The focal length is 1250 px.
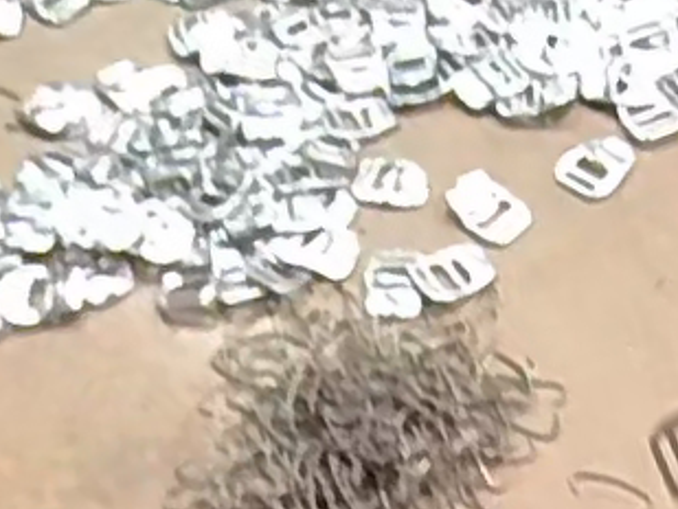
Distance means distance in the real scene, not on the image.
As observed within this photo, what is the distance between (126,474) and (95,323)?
8.8 cm

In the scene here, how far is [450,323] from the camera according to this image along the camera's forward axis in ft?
1.899

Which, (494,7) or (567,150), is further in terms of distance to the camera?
(494,7)

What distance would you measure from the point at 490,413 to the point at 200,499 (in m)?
0.126

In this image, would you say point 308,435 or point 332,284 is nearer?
point 308,435

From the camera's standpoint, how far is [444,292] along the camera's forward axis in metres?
0.590

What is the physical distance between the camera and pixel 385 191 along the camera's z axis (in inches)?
25.09

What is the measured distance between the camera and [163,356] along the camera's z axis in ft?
1.974

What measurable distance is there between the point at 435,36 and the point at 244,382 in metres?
0.238

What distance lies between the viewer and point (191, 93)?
2.335 ft

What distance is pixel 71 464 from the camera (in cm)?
57.4

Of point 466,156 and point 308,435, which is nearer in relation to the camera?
point 308,435

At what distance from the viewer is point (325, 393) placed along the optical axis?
1.801 ft

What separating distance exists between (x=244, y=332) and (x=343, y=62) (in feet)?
0.599

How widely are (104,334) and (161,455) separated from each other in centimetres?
7.7

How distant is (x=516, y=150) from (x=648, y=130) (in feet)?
0.226

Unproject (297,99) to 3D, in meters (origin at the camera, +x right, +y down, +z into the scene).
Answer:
(-0.021, -0.083, 0.693)

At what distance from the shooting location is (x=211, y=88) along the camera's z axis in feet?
2.318

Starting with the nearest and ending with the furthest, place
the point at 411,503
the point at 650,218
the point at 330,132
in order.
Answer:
1. the point at 411,503
2. the point at 650,218
3. the point at 330,132

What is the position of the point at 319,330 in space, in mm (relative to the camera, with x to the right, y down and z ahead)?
(-8, 35, 592)

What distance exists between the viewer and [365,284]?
603 millimetres

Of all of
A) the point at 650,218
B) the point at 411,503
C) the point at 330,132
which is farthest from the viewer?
the point at 330,132

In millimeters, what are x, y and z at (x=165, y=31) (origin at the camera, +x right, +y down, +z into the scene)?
(-96, -127, 749)
